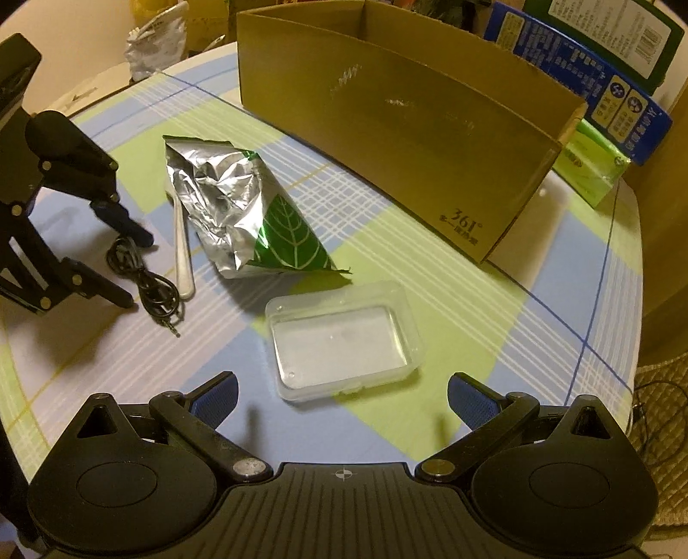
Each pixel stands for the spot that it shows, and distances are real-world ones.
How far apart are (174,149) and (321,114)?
0.137 m

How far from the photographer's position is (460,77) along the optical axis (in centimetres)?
32.4

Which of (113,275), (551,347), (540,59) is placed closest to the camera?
(113,275)

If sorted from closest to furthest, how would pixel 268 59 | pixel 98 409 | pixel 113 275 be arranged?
pixel 98 409
pixel 113 275
pixel 268 59

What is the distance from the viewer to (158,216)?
241 mm

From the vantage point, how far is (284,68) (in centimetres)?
25.0

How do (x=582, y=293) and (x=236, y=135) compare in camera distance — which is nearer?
(x=582, y=293)

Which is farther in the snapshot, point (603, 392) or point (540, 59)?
point (540, 59)

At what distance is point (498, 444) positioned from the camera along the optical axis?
0.215ft

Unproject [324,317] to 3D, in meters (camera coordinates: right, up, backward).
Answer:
(-0.013, -0.014, -0.216)

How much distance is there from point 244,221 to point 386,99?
139mm

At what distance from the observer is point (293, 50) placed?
22.6 cm

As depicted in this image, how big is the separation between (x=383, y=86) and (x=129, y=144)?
0.299 meters

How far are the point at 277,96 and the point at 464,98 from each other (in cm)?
20.5

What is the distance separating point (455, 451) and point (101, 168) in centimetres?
26.2

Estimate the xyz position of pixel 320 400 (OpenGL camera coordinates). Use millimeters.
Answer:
(-14, -63, -188)

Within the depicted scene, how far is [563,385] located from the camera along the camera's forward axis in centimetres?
21.2

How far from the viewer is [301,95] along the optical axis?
0.262 meters

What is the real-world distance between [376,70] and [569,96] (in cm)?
24.2

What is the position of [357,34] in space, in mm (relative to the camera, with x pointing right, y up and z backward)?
(21, 391, -362)

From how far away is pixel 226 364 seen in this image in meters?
0.191

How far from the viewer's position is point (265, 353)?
0.198 metres

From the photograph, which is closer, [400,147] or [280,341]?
[280,341]
